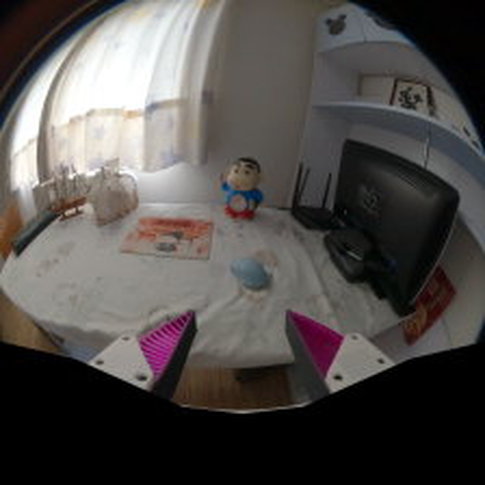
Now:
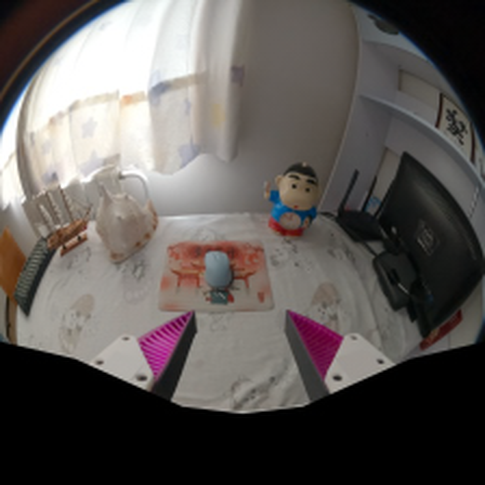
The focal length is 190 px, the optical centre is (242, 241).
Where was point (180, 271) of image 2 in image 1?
[143, 231]
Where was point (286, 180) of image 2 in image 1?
[232, 168]
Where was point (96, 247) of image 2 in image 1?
[88, 217]
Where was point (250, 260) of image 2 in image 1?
[199, 229]
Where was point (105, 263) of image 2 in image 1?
[91, 225]
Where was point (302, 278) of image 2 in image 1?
[242, 244]
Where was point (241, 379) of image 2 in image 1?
[161, 305]
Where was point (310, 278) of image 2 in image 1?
[250, 245]
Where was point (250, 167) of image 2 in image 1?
[219, 175]
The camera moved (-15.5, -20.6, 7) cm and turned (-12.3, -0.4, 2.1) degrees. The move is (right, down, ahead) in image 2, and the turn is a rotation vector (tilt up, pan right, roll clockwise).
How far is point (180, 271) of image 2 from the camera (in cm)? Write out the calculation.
In image 1: (143, 231)
Lens distortion: too large to triangulate
Depth by eye ≈ 44.7 cm
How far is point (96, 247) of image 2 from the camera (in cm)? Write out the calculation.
In image 1: (88, 217)
Lens distortion: too large to triangulate
Depth by eye ≈ 44.9 cm
